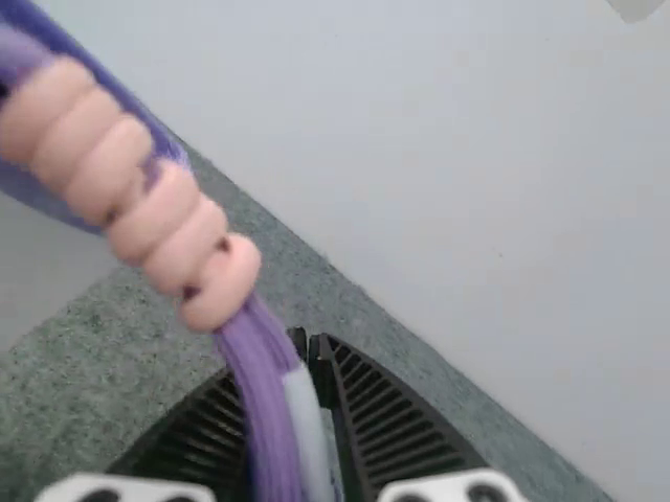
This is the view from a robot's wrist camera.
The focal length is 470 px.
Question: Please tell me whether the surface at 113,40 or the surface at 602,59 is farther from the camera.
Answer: The surface at 113,40

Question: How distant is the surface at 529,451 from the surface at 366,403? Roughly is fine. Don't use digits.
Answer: Forty-five centimetres

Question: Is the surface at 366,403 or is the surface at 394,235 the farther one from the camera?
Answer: The surface at 394,235

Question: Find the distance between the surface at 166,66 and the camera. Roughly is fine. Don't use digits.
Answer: Forty-eight centimetres

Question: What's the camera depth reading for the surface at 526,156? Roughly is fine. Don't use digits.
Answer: Forty-three centimetres

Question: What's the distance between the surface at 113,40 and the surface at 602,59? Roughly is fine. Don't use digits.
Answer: Forty-six centimetres

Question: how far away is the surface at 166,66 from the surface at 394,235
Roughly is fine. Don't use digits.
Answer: Twenty-nine centimetres

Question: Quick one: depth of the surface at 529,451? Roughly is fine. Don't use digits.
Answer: Forty-seven centimetres

